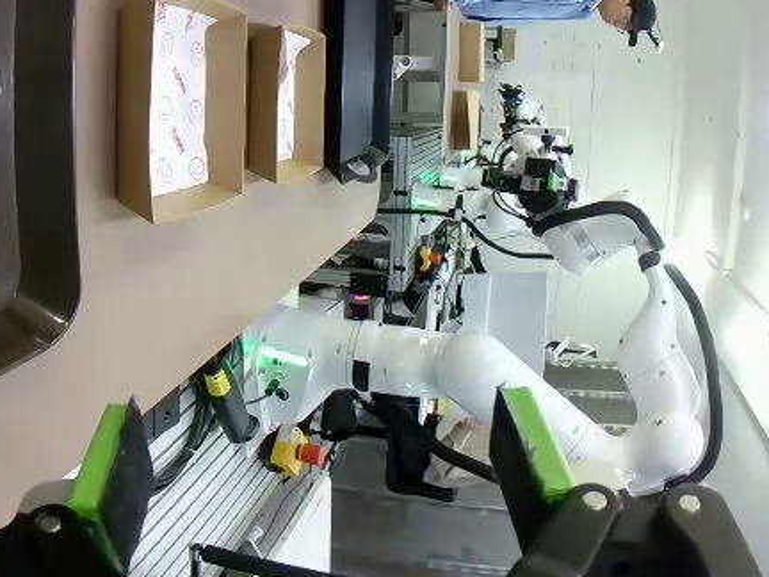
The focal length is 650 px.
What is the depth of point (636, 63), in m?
4.305
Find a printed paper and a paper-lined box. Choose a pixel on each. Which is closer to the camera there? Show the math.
Printed paper: at (178, 157), depth ≈ 45.7 cm
Paper-lined box: at (152, 116), depth ≈ 38.4 cm
Comparison: 38.4 < 45.7
Closer: paper-lined box
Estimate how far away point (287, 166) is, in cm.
66.1
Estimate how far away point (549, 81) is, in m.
4.426
